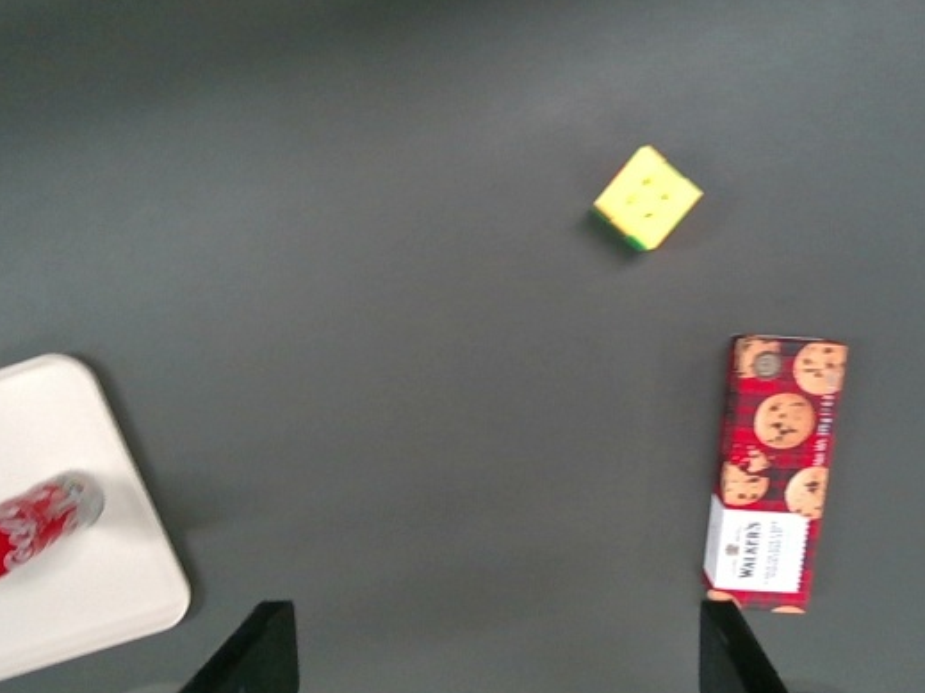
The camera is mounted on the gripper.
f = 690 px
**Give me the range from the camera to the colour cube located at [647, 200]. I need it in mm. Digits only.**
516

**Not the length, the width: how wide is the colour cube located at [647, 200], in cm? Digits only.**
5.9

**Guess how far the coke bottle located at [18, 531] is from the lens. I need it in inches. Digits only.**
20.3

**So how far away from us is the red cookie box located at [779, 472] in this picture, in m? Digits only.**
0.575

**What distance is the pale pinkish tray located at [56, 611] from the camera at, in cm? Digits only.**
63.3

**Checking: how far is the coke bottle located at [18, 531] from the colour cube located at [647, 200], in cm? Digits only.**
53.7

